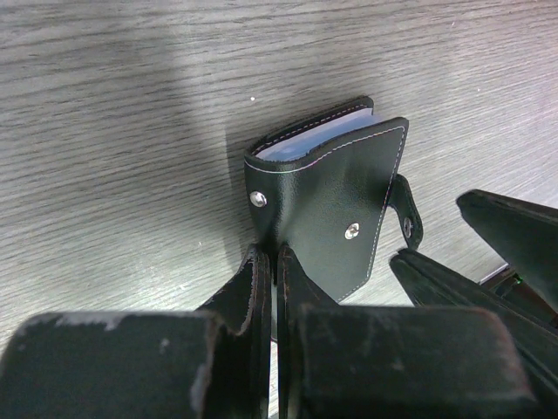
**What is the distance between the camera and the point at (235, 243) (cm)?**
approximately 15.4 cm

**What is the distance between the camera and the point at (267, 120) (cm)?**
approximately 13.0 cm

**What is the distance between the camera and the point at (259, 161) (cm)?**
approximately 11.5 cm

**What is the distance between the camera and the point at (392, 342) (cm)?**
approximately 3.2 cm

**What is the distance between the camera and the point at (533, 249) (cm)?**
approximately 13.4 cm

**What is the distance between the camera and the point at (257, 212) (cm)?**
approximately 12.7 cm

